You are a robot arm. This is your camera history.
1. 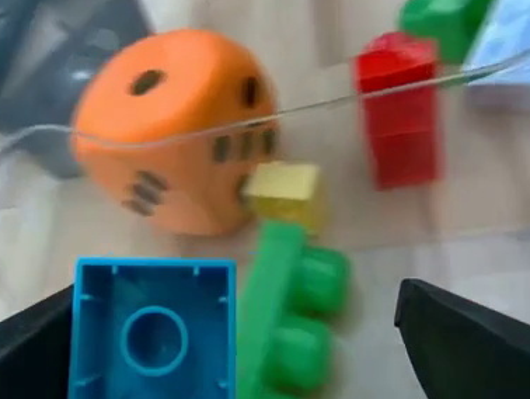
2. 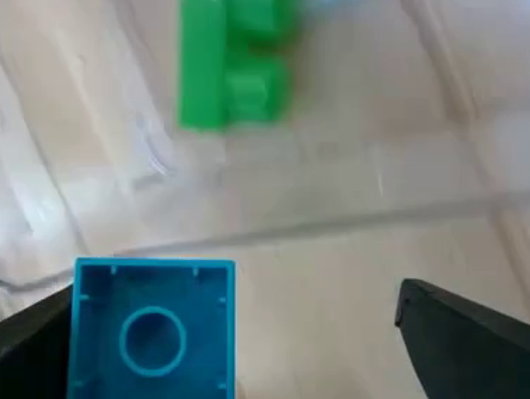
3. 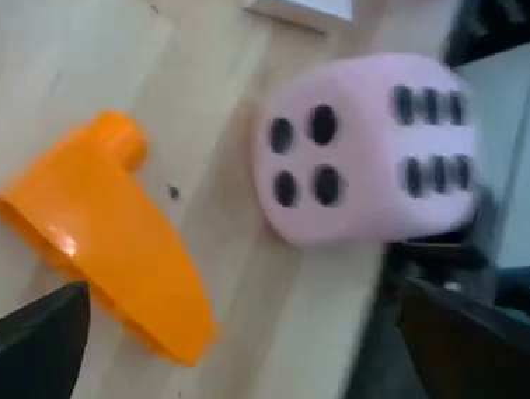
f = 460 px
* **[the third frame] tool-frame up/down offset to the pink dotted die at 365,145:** 0.9 in up
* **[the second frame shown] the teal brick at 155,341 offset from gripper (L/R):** 0.8 in to the left
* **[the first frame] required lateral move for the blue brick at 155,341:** left
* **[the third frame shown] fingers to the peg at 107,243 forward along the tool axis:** 1.9 in
